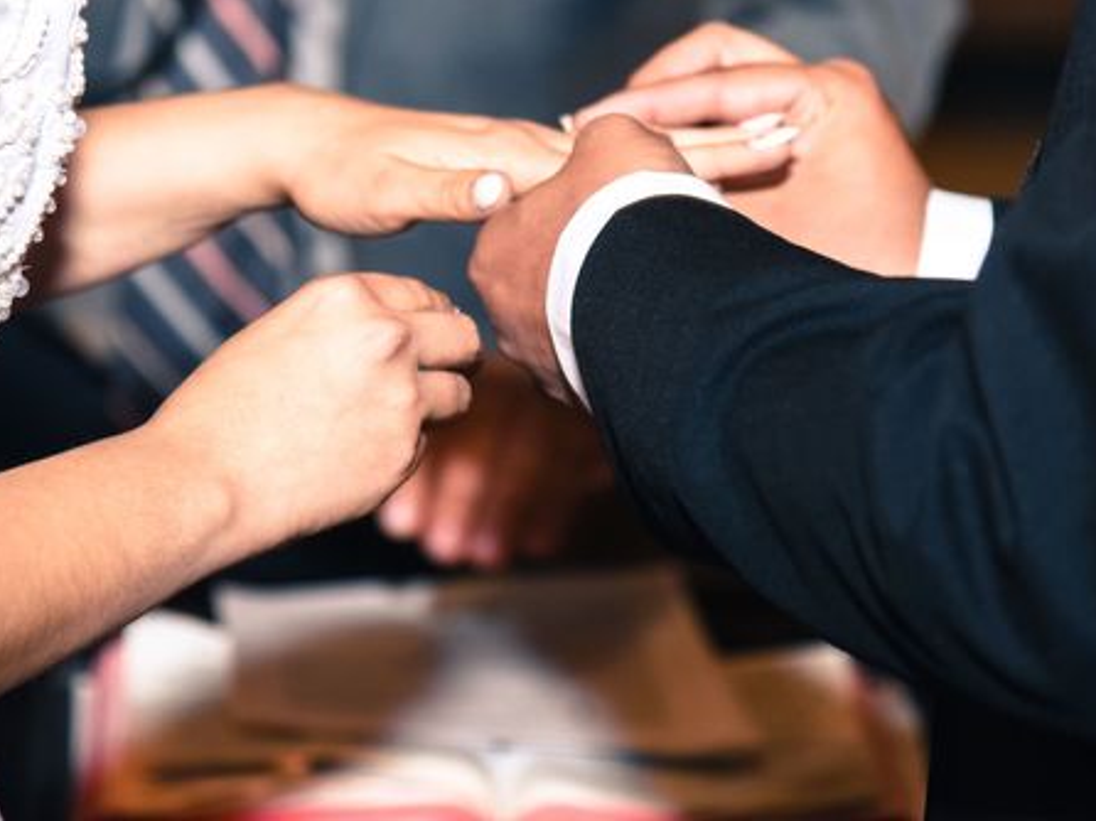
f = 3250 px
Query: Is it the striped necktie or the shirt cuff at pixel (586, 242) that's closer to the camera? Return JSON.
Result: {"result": "shirt cuff"}
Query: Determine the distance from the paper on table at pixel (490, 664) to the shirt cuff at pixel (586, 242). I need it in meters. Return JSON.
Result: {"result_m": 0.46}
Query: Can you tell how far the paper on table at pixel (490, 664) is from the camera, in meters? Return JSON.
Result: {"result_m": 1.55}
